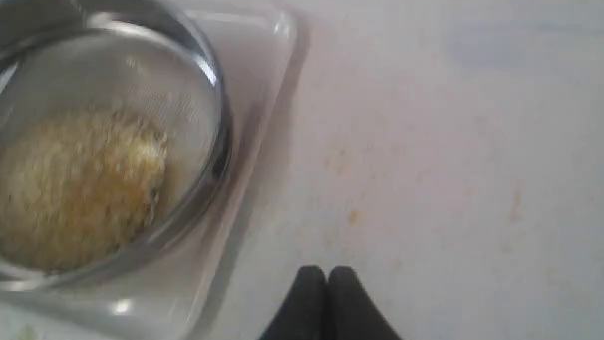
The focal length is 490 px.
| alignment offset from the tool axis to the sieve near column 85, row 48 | left by 162 millimetres, up by 36 millimetres |
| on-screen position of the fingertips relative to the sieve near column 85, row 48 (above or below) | below |
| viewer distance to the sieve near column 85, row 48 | 348 millimetres |
